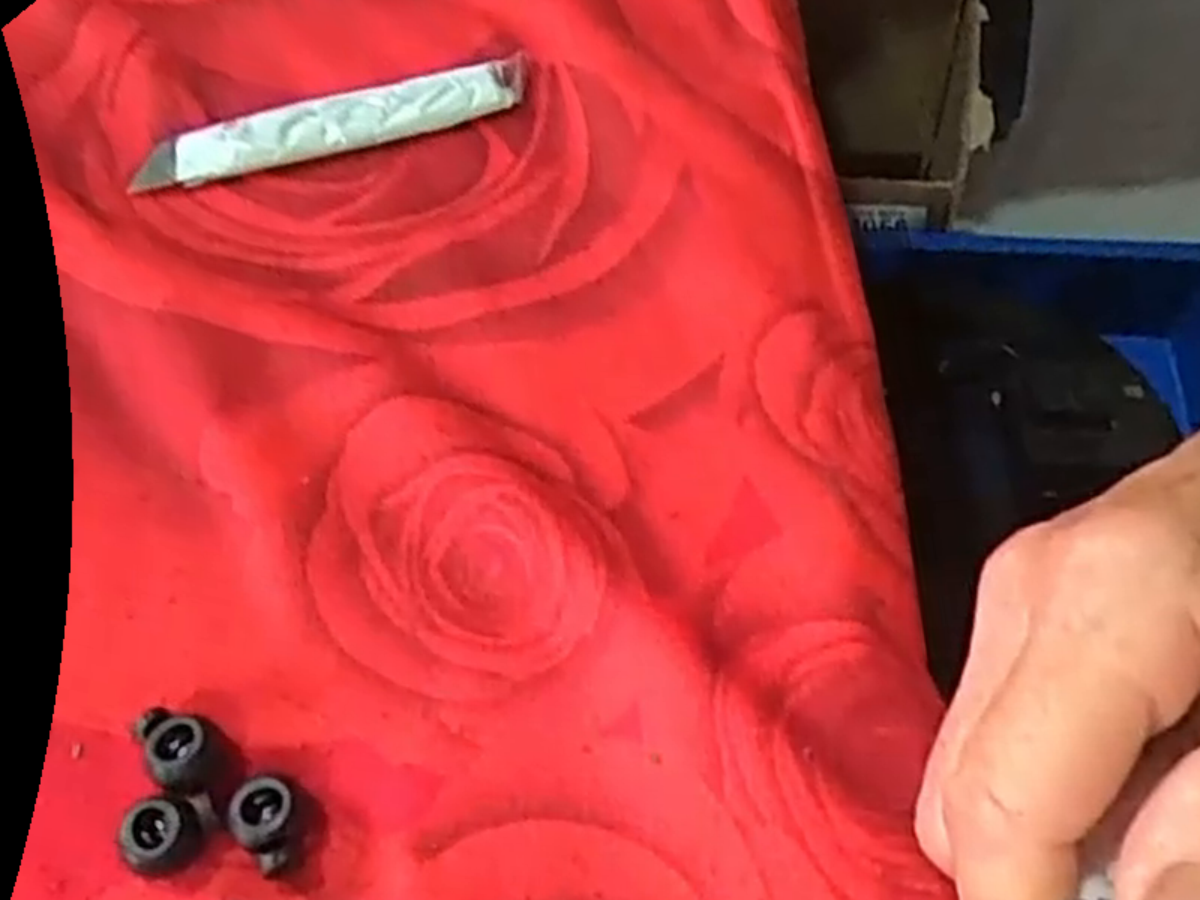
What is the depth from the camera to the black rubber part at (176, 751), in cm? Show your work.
Edge pixels: (141, 749), (228, 749)
Physical size parallel to the image plane ~ 1.8 cm
Size in pixels = 228 - 141 = 87 px
Focal length ~ 1140 px
Distance from the camera = focal length * physical size / size in pixels = 1140 * 1.8 / 87 = 23.6 cm
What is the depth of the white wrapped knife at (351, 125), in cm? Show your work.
Edge pixels: (138, 167), (525, 80)
Physical size parallel to the image plane ~ 11.2 cm
Size in pixels = sqrt((525 - 138)**2 + (167 - 80)**2) = 397 px
Distance from the camera = focal length * physical size / size in pixels = 1140 * 11.2 / 397 = 32.2 cm
